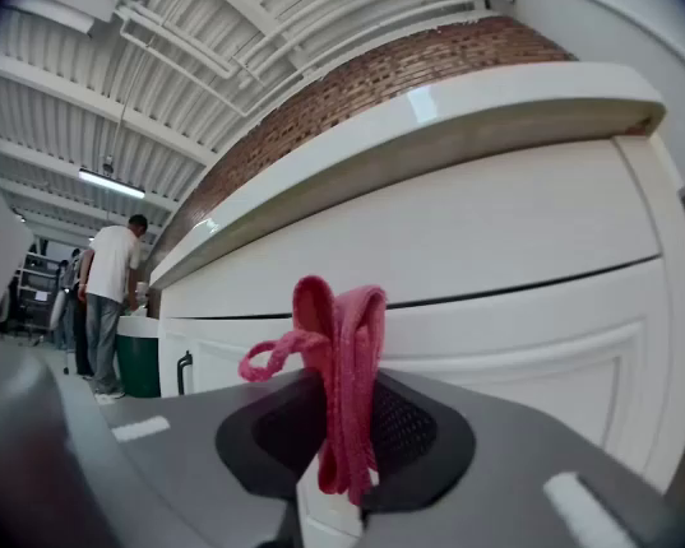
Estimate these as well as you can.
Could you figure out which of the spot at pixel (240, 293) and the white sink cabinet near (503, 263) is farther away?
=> The spot at pixel (240, 293)
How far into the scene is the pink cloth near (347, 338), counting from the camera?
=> Approx. 9.2 centimeters
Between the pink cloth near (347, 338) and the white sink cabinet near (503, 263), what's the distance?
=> Approx. 9.6 centimeters
